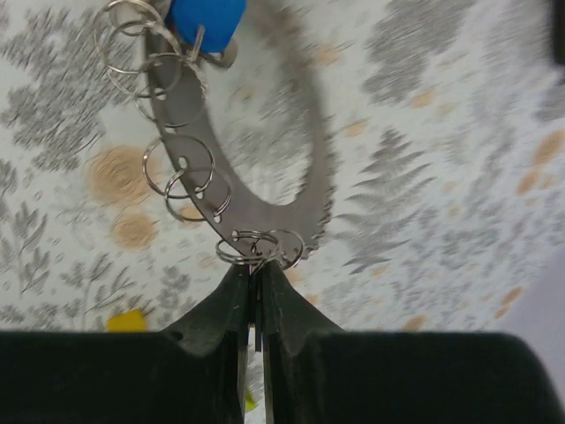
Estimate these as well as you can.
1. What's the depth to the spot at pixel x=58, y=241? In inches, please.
9.0 in
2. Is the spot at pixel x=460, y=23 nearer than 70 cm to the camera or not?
yes
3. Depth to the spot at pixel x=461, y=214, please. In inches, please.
16.1 in
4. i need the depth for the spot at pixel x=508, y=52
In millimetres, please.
303 mm
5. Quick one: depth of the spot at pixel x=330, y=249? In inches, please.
13.7 in
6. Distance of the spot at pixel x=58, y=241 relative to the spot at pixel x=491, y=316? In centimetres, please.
63.4 cm
